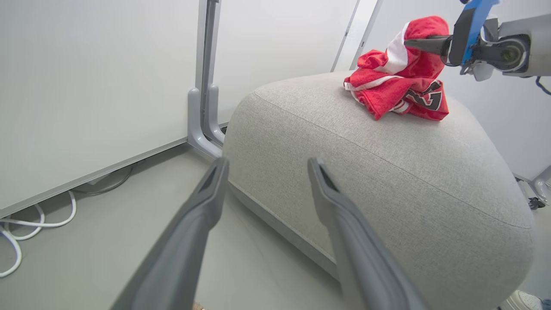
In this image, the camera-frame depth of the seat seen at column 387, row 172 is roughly 0.30 metres.
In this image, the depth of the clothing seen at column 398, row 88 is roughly 0.35 metres.
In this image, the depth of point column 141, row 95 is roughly 0.50 metres.
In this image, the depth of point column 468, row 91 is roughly 1.05 metres.
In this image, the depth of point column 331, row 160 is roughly 0.34 metres.
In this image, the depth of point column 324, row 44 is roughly 1.19 metres.
